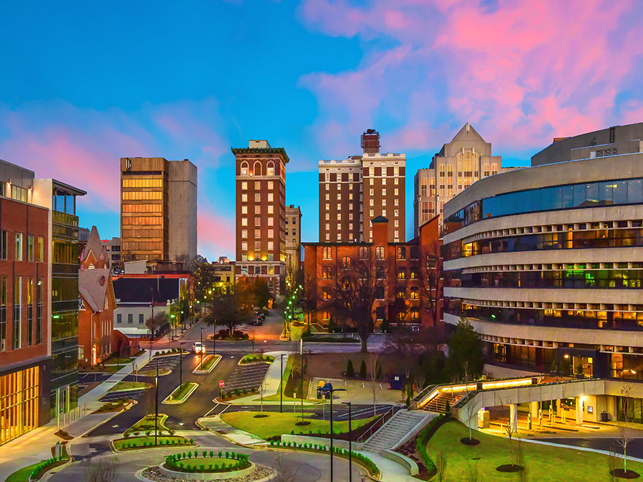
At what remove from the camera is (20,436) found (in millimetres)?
48554

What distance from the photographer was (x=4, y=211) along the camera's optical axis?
1883 inches

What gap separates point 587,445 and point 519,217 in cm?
2202

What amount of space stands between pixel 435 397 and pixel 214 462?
64.9 ft

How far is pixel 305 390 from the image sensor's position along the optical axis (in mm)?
70169

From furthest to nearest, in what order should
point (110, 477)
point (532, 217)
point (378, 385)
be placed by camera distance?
point (378, 385) > point (532, 217) > point (110, 477)

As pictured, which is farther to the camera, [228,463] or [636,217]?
[636,217]

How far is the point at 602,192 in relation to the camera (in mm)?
55857

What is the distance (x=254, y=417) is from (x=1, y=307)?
70.6 feet

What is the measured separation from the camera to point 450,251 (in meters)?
80.1

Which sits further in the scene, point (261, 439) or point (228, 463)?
point (261, 439)

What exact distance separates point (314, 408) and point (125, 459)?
21.4 metres

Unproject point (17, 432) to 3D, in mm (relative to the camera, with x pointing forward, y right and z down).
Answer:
(48178, -21341, 13412)

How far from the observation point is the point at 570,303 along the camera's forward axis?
190 feet

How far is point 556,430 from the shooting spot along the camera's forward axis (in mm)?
51424

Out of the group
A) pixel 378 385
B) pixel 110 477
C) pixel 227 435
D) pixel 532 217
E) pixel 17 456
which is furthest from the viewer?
pixel 378 385

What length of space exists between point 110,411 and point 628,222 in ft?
150

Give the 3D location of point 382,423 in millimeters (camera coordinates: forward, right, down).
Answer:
(51928, 4545, 13673)

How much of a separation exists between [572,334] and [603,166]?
13.8 metres

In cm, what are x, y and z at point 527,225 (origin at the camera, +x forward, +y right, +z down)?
(6075, 1800, -133)

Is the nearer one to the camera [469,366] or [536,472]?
[536,472]

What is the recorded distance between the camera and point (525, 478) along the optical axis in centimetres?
3496

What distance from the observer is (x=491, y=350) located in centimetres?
6522
